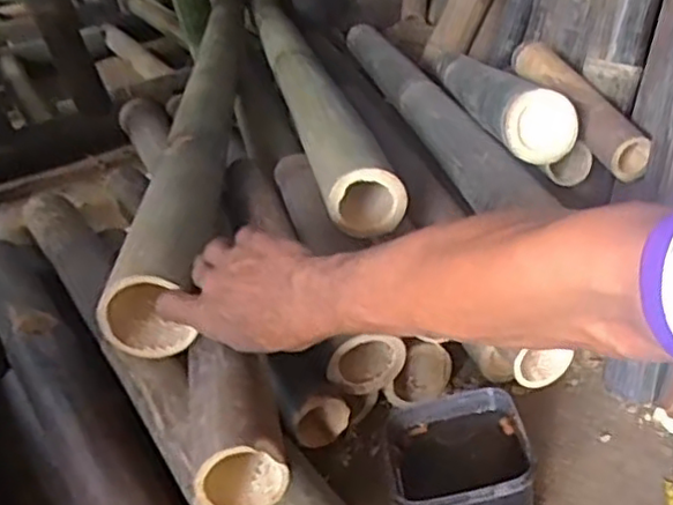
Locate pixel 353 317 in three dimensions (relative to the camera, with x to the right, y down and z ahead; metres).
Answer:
(0.014, 0.039, 0.449)

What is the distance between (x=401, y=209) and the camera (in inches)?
27.48

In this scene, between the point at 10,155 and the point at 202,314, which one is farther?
the point at 10,155

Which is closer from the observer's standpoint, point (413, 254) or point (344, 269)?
point (413, 254)

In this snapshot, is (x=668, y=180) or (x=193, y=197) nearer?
(x=668, y=180)

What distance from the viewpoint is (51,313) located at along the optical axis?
0.82 metres

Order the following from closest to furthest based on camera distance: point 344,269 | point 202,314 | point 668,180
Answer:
point 344,269, point 202,314, point 668,180

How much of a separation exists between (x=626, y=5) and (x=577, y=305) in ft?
1.82

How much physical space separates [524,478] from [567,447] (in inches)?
7.39

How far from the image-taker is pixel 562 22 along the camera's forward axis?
0.93 metres

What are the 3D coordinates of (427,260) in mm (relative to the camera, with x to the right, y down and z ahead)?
(51, 5, 395)

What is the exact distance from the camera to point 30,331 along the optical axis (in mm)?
779

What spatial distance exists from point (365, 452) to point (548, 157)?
34.9cm

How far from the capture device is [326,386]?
0.69m

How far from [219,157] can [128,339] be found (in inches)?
12.99

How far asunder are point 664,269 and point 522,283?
0.08 meters

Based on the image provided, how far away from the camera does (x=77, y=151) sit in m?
1.54

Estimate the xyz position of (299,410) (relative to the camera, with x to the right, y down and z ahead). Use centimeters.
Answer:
(-2.6, 14.1, 67.1)

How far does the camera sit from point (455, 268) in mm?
371

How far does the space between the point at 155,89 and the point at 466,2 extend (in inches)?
25.69

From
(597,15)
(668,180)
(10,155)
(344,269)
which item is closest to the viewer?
(344,269)

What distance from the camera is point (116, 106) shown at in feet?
5.13

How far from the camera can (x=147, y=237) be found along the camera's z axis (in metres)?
0.64
